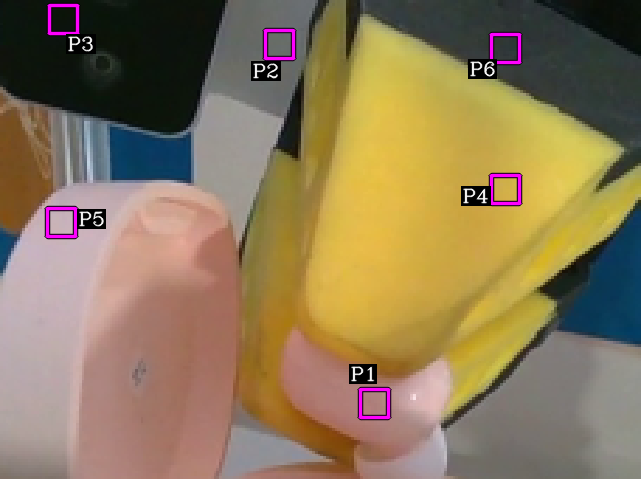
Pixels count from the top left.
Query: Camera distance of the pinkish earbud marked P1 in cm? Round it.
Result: 9 centimetres or so.
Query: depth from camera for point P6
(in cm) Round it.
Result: The camera is 10 centimetres from point P6.
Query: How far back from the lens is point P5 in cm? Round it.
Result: I'd estimate 7 centimetres.
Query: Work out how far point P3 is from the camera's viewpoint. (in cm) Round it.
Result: Looks like 16 centimetres.
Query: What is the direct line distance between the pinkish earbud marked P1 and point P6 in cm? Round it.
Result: About 5 centimetres, straight-line.
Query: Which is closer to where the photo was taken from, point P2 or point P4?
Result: It looks like point P4 is nearer.
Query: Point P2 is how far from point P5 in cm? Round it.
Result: I'd say 11 centimetres.
